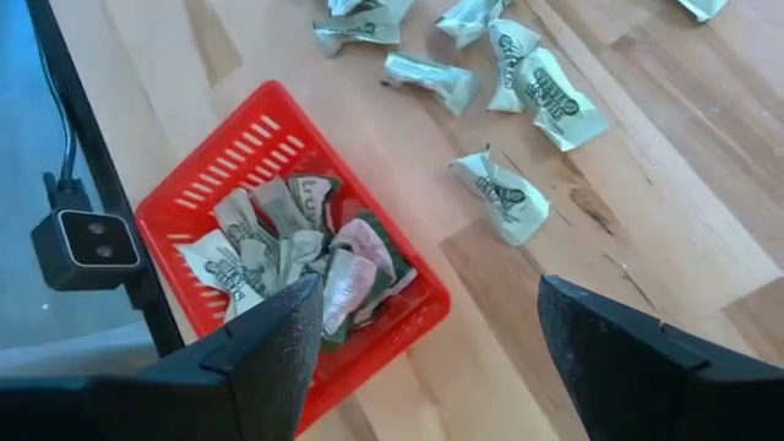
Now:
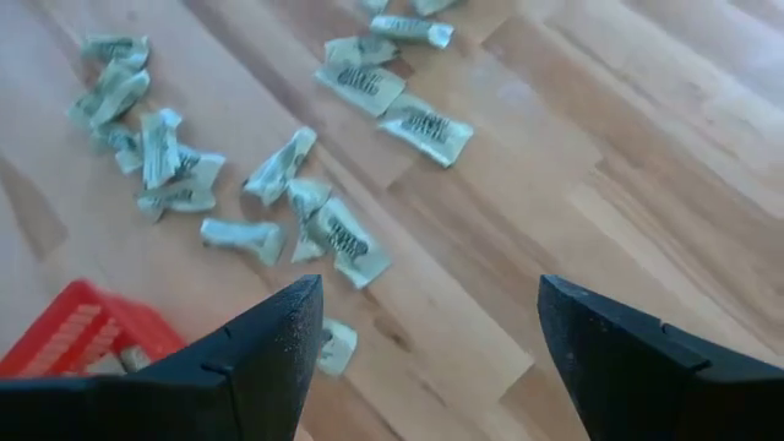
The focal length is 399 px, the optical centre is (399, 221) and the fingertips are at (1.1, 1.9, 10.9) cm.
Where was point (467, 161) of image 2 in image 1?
[730, 18]
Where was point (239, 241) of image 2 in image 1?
[427, 80]
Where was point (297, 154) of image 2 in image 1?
out of view
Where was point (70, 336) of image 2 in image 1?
[248, 148]
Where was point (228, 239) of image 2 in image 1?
[415, 76]
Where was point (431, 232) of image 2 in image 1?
[664, 100]
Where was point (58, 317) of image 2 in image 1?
[241, 124]
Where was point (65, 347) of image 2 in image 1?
[242, 159]
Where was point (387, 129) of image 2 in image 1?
out of view
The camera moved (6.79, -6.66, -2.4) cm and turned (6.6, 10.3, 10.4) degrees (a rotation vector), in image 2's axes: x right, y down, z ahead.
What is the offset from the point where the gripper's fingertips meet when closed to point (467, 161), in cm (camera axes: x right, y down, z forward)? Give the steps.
In image 1: (730, 18)
Lens distortion: small
With the camera's turn undone = (730, 18) rotated by (-6.6, -10.3, -10.4) degrees = (581, 50)
Shift in x = 581 - 467 = 114 px
Pixels from centre = 581 - 399 = 182 px
Depth = (focal length × move right - pixels from centre × move ahead) / shift = (399 × 6.79 - 182 × (-2.4)) / 114 = (2709.21 - (-436.8)) / 114 = 3146.01 / 114 = 27.6 cm
Right of the camera = (x - centre x) × depth / focal length = (467 - 399) × 27.6 / 399 = 4.7 cm
Down from the camera = (y - centre y) × depth / focal length = (161 - 221) × 27.6 / 399 = -4.2 cm
Offset = (right, down, depth) - fingertips = (4.7, -4.2, 27.6) - (1.1, 1.9, 10.9) = (3.6, -6.1, 16.7) cm
Would the fingertips close on that exact spot? no
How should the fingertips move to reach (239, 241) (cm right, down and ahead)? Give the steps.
In image 1: (427, 80)
Lens distortion: small
With the camera's turn undone = (427, 80) rotated by (-6.6, -10.3, -10.4) degrees = (334, 133)
Shift in y = 133 - 241 = -108 px
Pixels from centre = 133 - 221 = -88 px
Depth = (focal length × move down - pixels from centre × move ahead) / shift = (399 × (-6.66) - (-88) × (-2.4)) / (-108) = (-2657.34 - 211.2) / (-108) = -2868.54 / (-108) = 26.6 cm
Right of the camera = (x - centre x) × depth / focal length = (239 - 399) × 26.6 / 399 = -10.7 cm
Down from the camera = (y - centre y) × depth / focal length = (241 - 221) × 26.6 / 399 = 1.3 cm
Offset = (right, down, depth) - fingertips = (-10.7, 1.3, 26.6) - (1.1, 1.9, 10.9) = (-11.8, -0.6, 15.7) cm
Would the fingertips close on that exact spot? no
